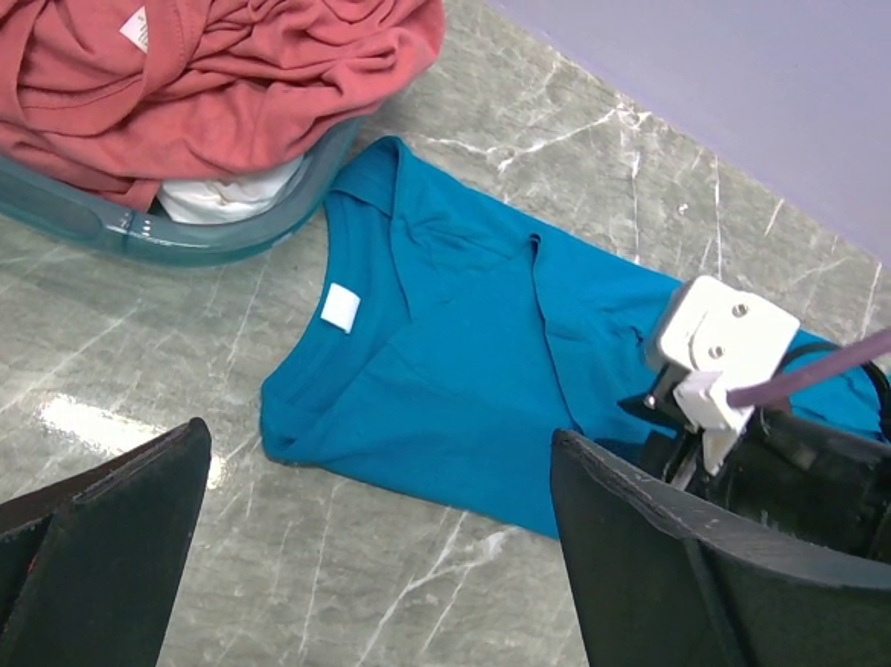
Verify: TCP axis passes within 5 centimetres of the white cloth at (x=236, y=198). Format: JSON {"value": false}
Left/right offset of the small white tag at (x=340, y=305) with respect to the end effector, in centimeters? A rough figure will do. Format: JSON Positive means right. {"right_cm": -4}
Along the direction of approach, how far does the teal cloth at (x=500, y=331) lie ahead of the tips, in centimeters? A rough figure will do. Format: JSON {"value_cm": 21}
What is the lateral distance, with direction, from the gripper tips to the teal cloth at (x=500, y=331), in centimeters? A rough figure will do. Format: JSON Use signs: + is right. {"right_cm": 7}
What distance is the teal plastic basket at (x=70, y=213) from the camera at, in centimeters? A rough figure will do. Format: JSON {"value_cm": 27}
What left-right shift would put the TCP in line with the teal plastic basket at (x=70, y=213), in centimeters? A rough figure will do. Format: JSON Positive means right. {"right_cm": -15}
